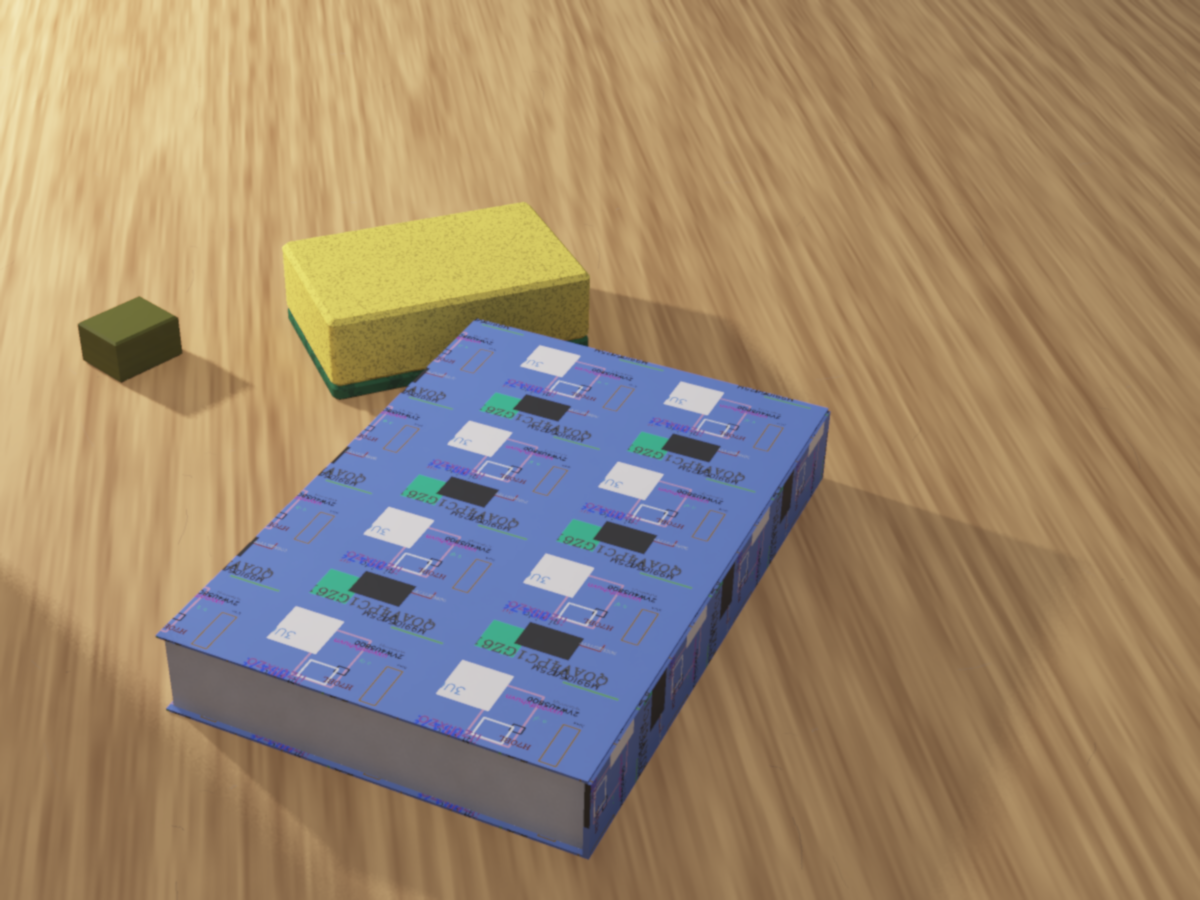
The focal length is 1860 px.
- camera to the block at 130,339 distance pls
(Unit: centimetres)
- ~73.4 cm
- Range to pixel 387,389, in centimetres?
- ~74.0 cm
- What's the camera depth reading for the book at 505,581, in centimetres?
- ~59.3 cm
